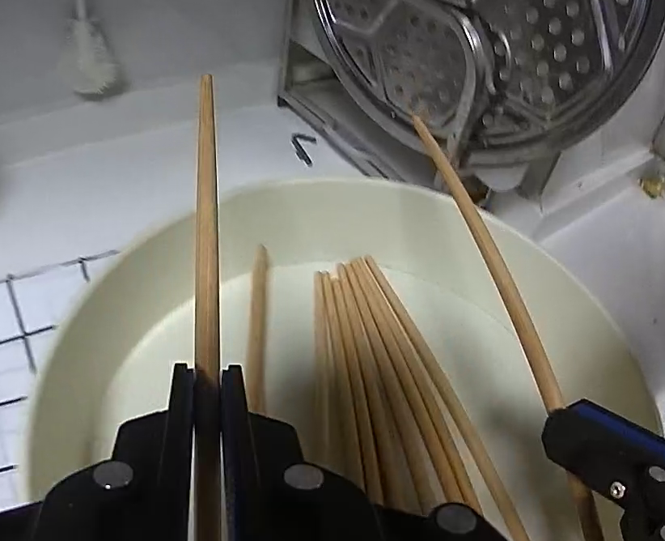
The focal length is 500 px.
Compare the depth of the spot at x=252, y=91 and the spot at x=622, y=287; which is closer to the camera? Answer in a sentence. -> The spot at x=622, y=287 is the nearer one.
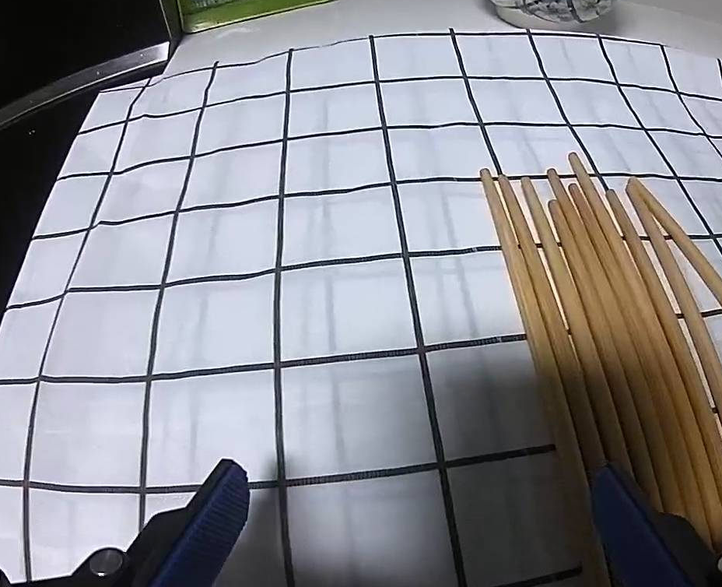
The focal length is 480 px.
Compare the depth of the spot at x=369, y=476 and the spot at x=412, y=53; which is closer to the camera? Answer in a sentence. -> The spot at x=369, y=476 is the nearer one.
